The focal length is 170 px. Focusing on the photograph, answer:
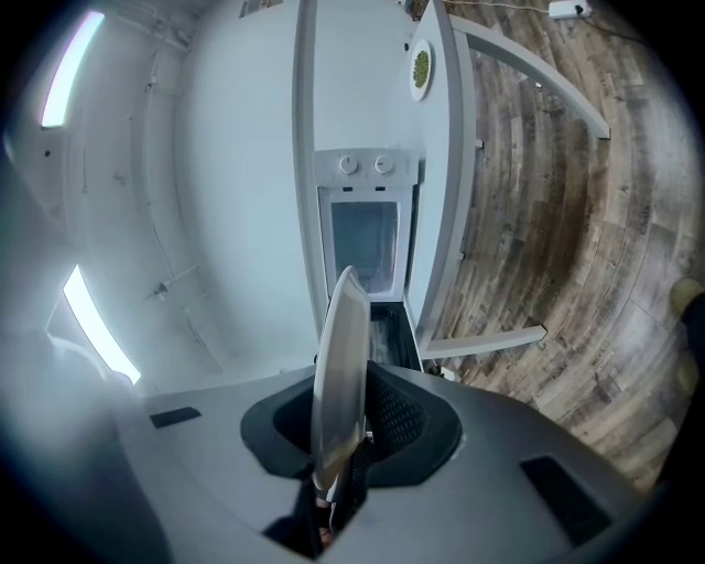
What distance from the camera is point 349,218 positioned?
1.410ft

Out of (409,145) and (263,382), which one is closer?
(263,382)

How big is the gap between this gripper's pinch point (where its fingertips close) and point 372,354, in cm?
29.7

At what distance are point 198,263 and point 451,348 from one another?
2.67 metres

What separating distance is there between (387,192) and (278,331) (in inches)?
88.95

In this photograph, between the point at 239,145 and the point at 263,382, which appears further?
the point at 239,145

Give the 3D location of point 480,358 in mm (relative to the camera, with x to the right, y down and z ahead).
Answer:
(930, 553, 984)

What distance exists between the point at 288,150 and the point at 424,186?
146.3 cm

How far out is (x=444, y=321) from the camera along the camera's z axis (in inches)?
63.03

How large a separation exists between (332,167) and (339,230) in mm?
163

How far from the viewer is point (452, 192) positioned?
254mm

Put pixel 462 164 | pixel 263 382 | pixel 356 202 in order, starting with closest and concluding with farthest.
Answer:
pixel 263 382
pixel 462 164
pixel 356 202

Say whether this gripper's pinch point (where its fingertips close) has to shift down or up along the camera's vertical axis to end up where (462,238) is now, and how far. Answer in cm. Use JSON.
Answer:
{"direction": "up", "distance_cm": 14.8}

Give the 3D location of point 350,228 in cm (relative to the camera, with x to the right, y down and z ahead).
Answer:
(-0.7, -15.0, 44.6)

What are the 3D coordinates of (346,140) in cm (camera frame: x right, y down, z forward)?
(-6.1, -127.3, 122.4)

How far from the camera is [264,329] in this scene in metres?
2.14

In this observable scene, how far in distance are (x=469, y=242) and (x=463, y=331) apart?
74.8cm

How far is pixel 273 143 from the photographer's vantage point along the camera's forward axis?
1147 millimetres

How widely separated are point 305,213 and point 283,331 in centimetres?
154.5

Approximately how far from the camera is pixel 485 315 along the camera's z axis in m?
1.00

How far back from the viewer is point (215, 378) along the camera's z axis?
1914 mm

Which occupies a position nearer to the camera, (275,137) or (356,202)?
(356,202)

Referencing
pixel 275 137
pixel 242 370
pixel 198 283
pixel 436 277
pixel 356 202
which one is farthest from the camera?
pixel 242 370

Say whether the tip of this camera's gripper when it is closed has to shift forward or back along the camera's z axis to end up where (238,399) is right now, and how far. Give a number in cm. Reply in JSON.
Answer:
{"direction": "back", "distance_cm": 5.5}

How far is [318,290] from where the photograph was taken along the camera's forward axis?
6.317 feet

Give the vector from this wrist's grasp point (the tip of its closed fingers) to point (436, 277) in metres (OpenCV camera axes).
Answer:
(0.192, -0.066, 0.241)

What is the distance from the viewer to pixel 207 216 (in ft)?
4.70
